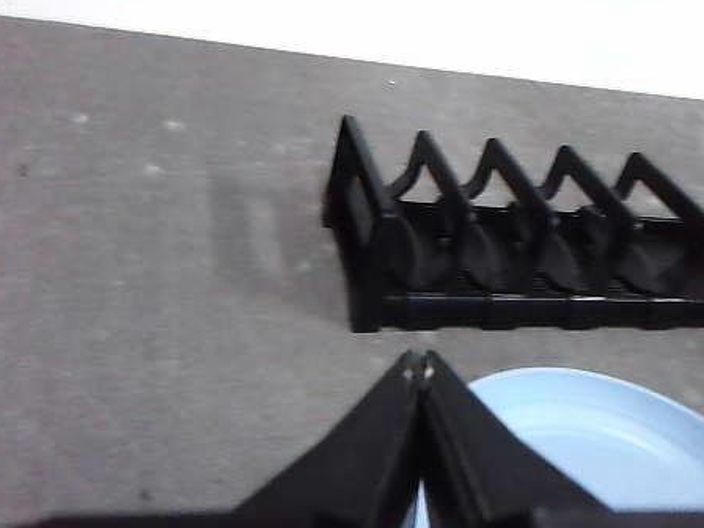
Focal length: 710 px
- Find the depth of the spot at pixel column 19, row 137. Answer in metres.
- about 0.496 m
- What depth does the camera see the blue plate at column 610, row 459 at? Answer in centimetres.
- about 35.1 cm
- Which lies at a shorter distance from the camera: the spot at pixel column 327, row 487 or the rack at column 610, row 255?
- the spot at pixel column 327, row 487
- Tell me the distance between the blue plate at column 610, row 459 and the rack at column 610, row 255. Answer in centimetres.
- about 13.1 cm
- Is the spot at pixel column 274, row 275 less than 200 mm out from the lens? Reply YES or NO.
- NO
